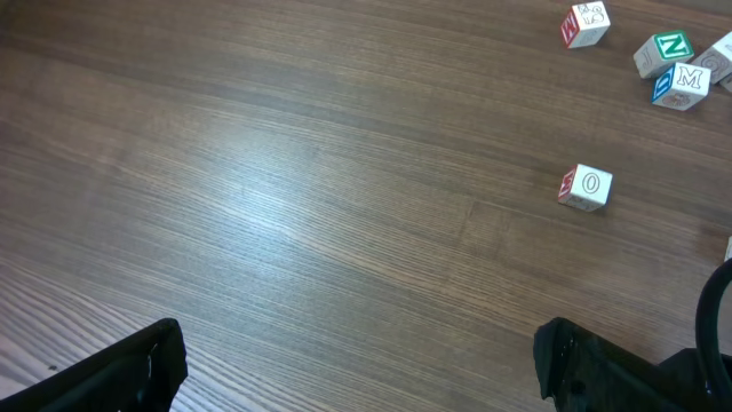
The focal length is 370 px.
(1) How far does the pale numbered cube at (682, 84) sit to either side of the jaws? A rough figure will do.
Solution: Right 29 cm
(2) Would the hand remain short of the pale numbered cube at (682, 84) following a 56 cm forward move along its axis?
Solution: Nope
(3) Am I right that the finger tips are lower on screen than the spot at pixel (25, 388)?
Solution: Nope
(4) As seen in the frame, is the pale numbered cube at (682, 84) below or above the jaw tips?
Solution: Above
